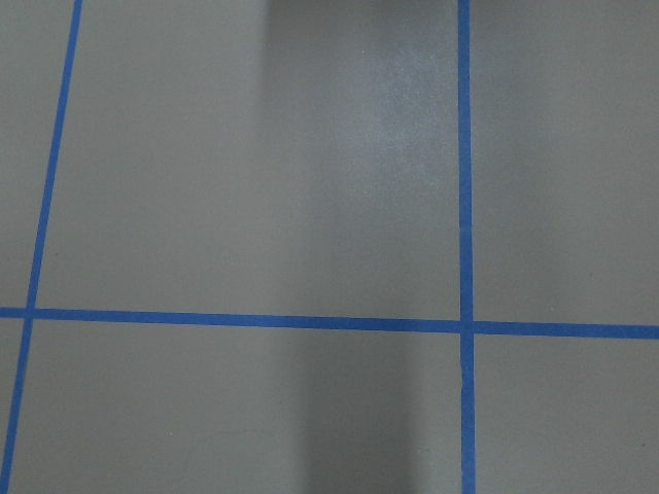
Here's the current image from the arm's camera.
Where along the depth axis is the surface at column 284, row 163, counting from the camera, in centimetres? Approximately 42.6 centimetres.
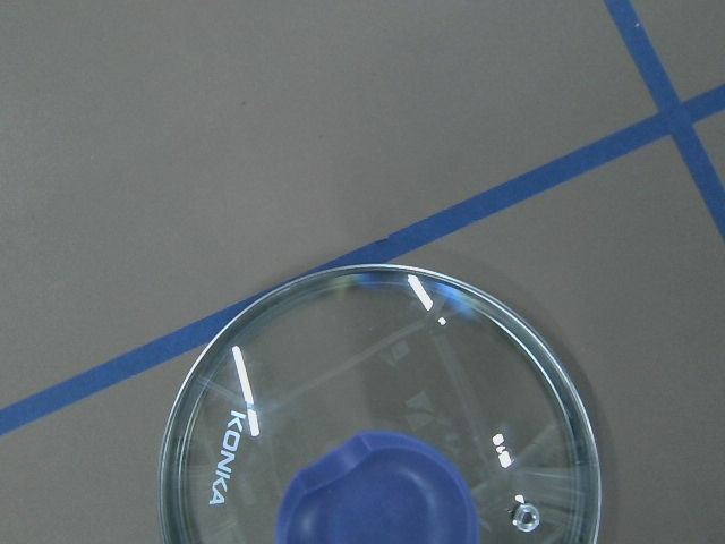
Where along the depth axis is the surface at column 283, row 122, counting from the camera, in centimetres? Approximately 22.5 centimetres.
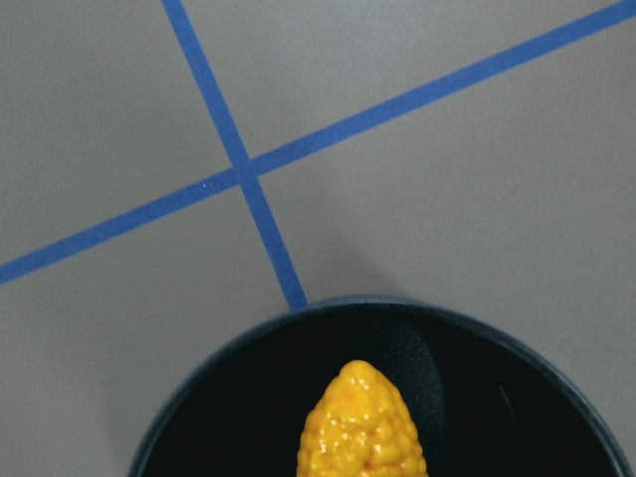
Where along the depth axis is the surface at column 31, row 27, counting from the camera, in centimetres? Approximately 25.2 centimetres.
